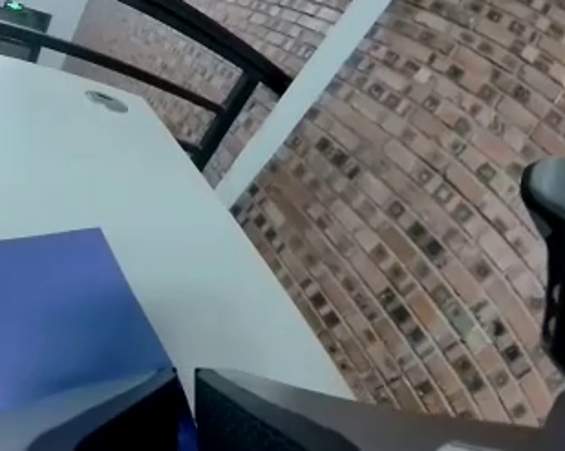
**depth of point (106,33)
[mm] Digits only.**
2466

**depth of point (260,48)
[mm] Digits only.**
1159

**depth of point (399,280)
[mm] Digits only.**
813

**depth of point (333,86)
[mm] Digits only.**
964

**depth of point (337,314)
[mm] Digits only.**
898

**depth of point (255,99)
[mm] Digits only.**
1149

